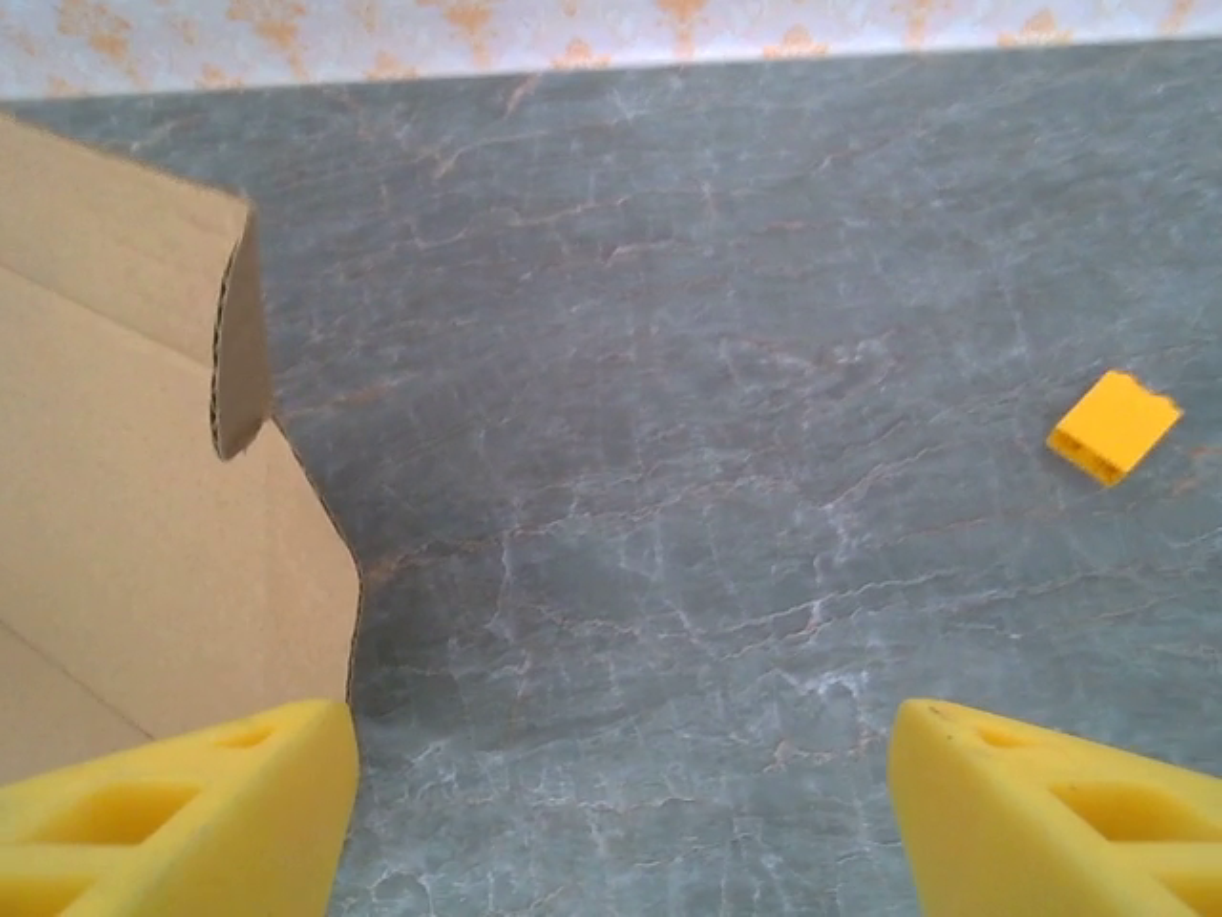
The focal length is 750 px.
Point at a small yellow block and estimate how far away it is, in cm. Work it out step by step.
Location: (1117, 421)
Edge pixels: (1077, 465), (1146, 391)
Size in pixels = √((1146 − 1077)² + (465 − 391)²) = 101 px
Physical size ≈ 4.1 cm
Depth = focal length × physical size / size in pixels = 750 × 4.1 / 101 = 30.4 cm
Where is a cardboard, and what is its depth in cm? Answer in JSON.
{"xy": [180, 587], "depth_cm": 23.3}
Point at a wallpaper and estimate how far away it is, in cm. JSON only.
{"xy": [69, 46], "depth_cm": 55.5}
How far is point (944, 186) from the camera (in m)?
0.394
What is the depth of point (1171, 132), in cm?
38.5
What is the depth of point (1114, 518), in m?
0.304
